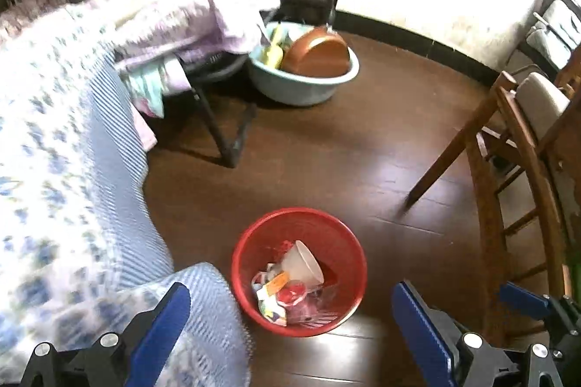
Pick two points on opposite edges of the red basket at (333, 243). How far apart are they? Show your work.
Actual size ~ 20.7 cm
Edges: (231, 272), (366, 272)
Size in pixels = 366 - 231 = 135 px
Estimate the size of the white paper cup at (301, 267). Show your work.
Actual size ~ 8.0 cm
Edges: (289, 250), (316, 287)
Size in pixels = sqrt((316 - 289)**2 + (287 - 250)**2) = 46 px
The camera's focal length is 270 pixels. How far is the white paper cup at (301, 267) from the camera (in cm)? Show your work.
Depth = focal length * actual size / size in pixels = 270 * 8.0 / 46 = 47.0 cm
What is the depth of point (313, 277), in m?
0.449
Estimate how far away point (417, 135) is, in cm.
84.1
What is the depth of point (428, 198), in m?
0.717
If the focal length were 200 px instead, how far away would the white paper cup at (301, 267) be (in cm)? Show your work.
Depth = focal length * actual size / size in pixels = 200 * 8.0 / 46 = 34.8 cm
